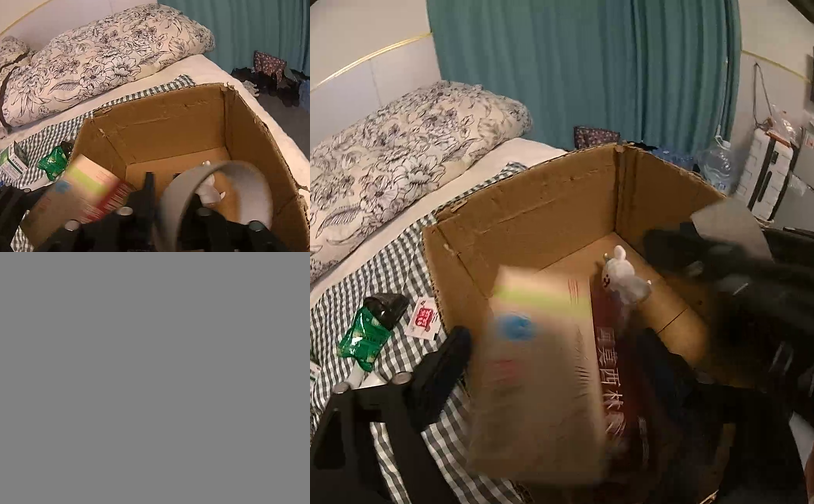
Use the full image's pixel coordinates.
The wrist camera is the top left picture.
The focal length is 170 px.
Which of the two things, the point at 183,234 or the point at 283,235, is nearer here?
the point at 183,234

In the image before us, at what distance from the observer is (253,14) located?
118.0 cm

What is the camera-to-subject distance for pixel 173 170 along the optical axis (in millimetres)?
318

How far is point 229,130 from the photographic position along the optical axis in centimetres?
26.4

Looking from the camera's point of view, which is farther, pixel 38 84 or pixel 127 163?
pixel 38 84

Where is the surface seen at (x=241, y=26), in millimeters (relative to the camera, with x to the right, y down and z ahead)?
(776, -935, 1268)

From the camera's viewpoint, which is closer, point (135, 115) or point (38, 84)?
point (135, 115)

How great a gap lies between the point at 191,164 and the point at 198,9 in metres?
1.329

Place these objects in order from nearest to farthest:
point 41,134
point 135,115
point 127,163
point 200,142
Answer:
point 135,115 → point 200,142 → point 127,163 → point 41,134

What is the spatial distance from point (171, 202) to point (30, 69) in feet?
2.793

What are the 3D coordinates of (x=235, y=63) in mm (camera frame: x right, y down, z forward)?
(797, -637, 1533)

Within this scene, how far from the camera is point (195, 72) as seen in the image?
59.5 centimetres

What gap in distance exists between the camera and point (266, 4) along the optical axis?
1093 millimetres

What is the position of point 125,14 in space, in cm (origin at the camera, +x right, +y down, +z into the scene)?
(-16.0, -57.0, 75.1)

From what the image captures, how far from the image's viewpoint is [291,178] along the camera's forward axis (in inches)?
4.16

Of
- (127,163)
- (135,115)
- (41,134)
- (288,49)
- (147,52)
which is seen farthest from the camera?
(288,49)

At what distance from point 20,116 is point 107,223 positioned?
2.403ft

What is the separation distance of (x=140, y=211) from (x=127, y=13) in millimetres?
933

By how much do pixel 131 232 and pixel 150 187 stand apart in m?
0.036

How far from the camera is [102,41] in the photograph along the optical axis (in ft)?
2.406

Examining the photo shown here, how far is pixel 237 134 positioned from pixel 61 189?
0.757 ft

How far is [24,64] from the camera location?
718 millimetres

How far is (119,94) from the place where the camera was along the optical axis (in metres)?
0.615
